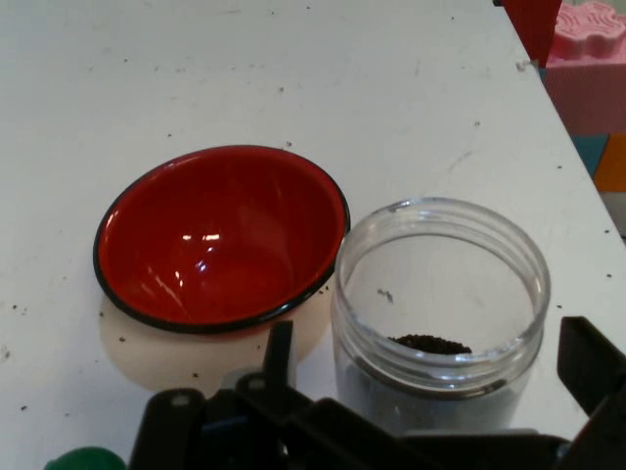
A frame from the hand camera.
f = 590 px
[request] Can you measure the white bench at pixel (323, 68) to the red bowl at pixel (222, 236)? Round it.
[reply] 0.24 m
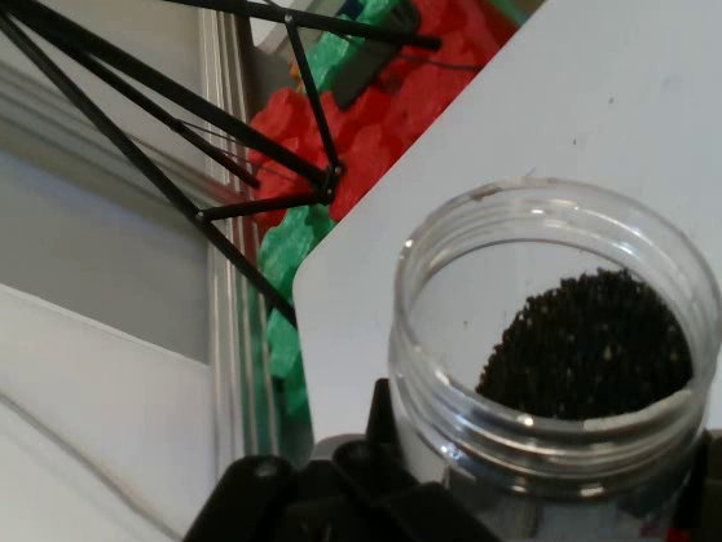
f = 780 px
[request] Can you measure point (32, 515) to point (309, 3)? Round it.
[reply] 0.86 m
